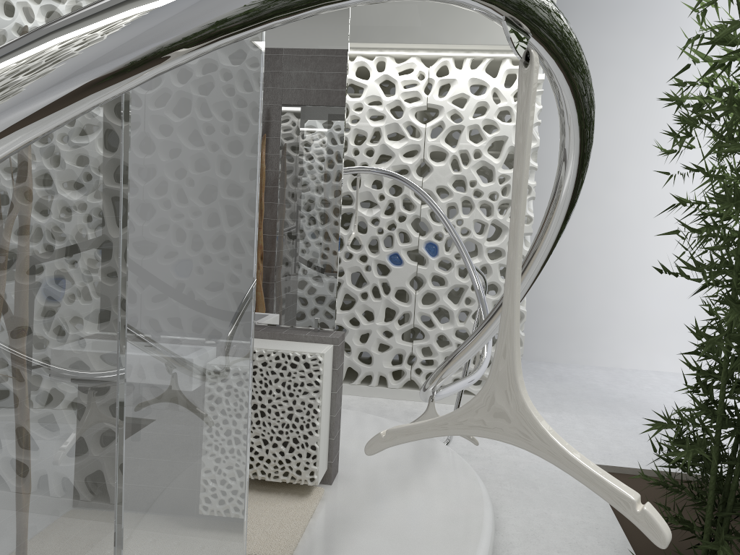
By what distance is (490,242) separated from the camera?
227 inches

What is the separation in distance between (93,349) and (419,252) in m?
4.71

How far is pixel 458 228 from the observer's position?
5745mm

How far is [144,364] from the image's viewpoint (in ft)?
4.35

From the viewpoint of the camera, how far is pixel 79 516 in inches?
50.8

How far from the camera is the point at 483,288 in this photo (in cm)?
466

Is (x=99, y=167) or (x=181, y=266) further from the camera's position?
(x=181, y=266)

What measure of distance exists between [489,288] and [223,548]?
5336 mm

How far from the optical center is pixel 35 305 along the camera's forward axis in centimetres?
127

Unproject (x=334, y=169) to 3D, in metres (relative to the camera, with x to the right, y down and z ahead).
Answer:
(-0.20, -0.61, 3.59)

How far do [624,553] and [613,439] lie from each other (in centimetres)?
194

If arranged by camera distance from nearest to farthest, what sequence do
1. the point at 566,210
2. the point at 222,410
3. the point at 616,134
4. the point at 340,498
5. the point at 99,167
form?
the point at 99,167 → the point at 566,210 → the point at 222,410 → the point at 340,498 → the point at 616,134

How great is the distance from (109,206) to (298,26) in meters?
2.65

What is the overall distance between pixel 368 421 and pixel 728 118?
310 cm

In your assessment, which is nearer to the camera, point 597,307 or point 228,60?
point 228,60

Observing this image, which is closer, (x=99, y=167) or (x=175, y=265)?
(x=99, y=167)

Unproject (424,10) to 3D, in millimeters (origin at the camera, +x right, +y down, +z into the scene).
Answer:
(446, -2182, 5237)

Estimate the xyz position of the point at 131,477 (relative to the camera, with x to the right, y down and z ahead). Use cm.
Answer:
(-48, 40, 130)

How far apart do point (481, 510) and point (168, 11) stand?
3374 millimetres

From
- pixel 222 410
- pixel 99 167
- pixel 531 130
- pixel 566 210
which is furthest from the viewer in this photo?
pixel 222 410

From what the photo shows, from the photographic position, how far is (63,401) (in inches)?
50.2

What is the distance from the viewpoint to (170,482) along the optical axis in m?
1.49

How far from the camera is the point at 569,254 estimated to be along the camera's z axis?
7.83 metres
